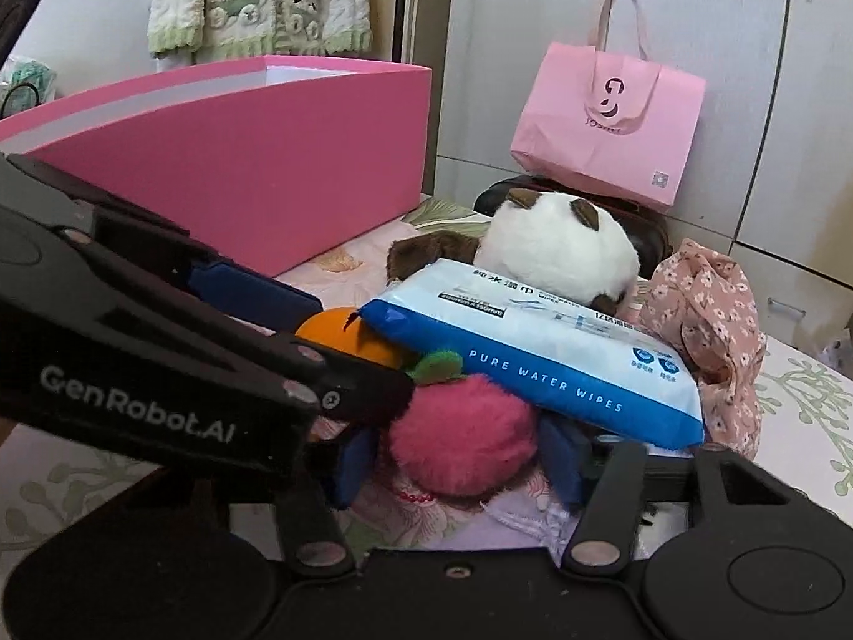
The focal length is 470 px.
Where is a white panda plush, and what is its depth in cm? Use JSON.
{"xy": [555, 242], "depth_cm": 20.5}
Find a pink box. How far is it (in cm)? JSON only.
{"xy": [278, 158], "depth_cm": 21.7}
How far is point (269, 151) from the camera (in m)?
0.210
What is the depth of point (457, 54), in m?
0.906
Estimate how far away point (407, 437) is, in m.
0.126
